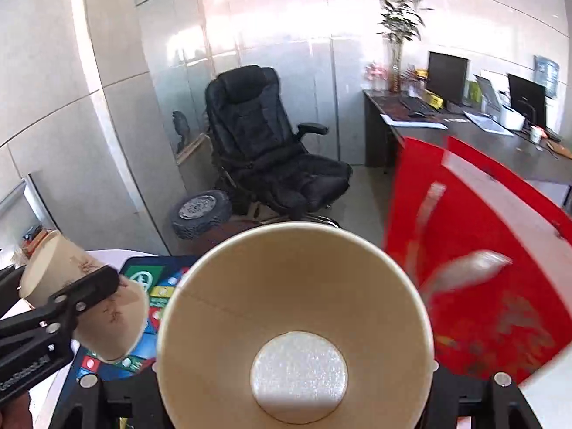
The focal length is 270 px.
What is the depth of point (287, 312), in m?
0.110
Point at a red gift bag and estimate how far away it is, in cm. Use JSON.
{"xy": [509, 280], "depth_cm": 13.9}
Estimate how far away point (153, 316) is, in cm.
48.7
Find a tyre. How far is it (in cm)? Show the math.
Location: (202, 211)
Edges: (172, 227), (228, 197)
Size in pixels = sqrt((228 - 172)**2 + (227 - 197)**2) = 64 px
Real size ~ 31.4 cm
Depth = focal length * real size / size in pixels = 270 * 31.4 / 64 = 132.5 cm
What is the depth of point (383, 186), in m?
2.116
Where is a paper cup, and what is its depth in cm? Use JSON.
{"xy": [304, 306], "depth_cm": 10.7}
